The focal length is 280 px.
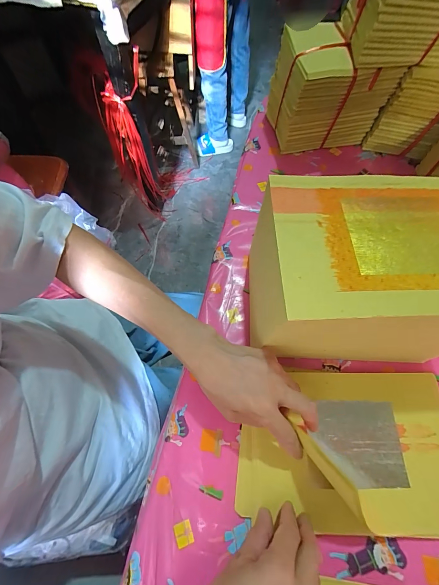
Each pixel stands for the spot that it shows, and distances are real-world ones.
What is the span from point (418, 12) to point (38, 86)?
159.8 centimetres

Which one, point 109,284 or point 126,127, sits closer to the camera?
point 109,284

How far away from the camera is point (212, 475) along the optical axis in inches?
12.49

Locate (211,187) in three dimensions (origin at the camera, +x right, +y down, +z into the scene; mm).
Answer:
(-43, -536, 1438)

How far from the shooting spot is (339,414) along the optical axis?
339 millimetres

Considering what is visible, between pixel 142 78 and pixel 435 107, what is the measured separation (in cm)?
111.9

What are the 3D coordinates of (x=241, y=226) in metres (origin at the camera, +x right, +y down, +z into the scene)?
(0.035, -0.107, 0.458)

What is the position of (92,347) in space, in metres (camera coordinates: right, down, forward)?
(-0.224, 0.096, 0.498)

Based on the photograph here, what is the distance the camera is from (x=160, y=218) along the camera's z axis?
135.7cm

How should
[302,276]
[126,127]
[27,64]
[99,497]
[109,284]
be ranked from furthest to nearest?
[27,64] > [126,127] > [99,497] > [109,284] > [302,276]

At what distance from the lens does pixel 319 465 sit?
0.296 metres

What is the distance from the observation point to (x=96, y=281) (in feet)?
1.009

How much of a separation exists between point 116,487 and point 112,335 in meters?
0.242

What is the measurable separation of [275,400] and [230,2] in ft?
5.260

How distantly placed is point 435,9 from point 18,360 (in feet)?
2.261

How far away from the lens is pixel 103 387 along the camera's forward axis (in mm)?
464

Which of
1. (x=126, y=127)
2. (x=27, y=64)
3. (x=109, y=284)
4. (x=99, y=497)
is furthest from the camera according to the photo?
(x=27, y=64)

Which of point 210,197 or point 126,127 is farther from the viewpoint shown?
point 210,197

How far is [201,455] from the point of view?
12.82 inches

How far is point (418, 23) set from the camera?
0.362 metres

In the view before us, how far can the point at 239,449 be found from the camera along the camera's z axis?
330 mm

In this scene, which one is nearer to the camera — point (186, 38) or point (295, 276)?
point (295, 276)

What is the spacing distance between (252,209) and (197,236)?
2.927 ft
